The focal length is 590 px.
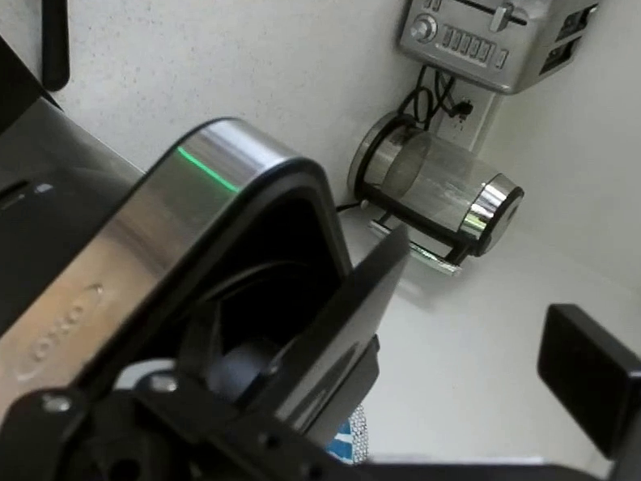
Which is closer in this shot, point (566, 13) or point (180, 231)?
point (180, 231)

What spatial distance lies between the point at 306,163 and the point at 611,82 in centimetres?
99.8

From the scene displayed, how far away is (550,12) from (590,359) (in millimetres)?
736

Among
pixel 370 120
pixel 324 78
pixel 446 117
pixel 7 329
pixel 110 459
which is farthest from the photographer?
pixel 446 117

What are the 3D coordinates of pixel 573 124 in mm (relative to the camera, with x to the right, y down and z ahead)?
(437, -202, 1083)

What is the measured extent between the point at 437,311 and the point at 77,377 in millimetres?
879

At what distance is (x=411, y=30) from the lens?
2.769ft

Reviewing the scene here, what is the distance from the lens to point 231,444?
0.289 ft

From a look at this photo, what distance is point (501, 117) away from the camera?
1.156 meters

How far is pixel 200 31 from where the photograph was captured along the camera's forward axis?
55.8cm

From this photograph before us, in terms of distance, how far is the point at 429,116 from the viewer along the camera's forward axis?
1126 mm

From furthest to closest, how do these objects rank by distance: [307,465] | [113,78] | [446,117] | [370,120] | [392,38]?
1. [446,117]
2. [370,120]
3. [392,38]
4. [113,78]
5. [307,465]

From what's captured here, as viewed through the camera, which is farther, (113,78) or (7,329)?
(113,78)

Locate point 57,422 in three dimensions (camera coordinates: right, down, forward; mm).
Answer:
(-45, 31, 97)

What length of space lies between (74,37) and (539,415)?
77.9 cm

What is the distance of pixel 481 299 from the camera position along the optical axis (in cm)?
103.1

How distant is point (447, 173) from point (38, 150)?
72.4 cm

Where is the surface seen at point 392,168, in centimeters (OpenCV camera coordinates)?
(11.9, -12.0, 101.1)

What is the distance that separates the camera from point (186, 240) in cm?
15.3

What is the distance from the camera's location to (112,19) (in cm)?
47.1

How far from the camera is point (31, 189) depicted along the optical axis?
0.213 m

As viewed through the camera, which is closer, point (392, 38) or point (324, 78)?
point (324, 78)

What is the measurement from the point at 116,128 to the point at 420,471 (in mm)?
504
